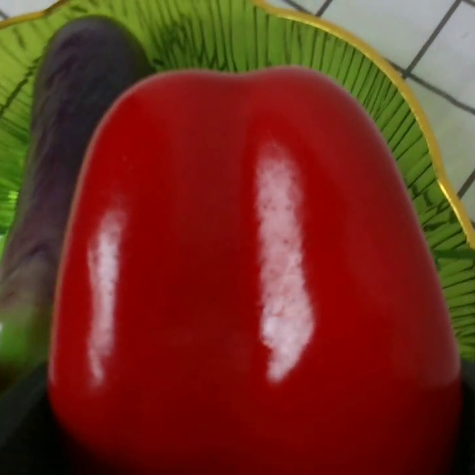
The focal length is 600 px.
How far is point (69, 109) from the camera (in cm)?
20.9
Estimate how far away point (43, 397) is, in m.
0.099
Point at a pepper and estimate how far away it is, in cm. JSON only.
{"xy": [255, 358], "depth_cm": 8.2}
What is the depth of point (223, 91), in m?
0.094
